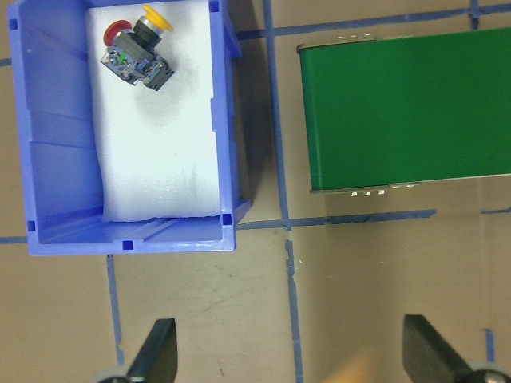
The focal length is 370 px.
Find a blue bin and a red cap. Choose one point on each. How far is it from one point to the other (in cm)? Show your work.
Blue bin: at (49, 143), depth ≈ 37.4 cm
Red cap: at (116, 30), depth ≈ 41.0 cm
Offset across the image ≈ 14.1 cm
Depth offset = 41.0 − 37.4 = 3.6 cm
Distance = √(offset across the image² + depth offset²) = √(14.1² + 3.6²) = 14.6 cm
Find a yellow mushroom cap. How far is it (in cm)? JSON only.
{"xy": [158, 17], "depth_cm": 37.7}
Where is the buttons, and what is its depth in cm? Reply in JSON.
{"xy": [136, 60], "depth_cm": 38.2}
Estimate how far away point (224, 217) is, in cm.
33.8
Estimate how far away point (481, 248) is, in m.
0.456
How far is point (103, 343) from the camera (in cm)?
50.8
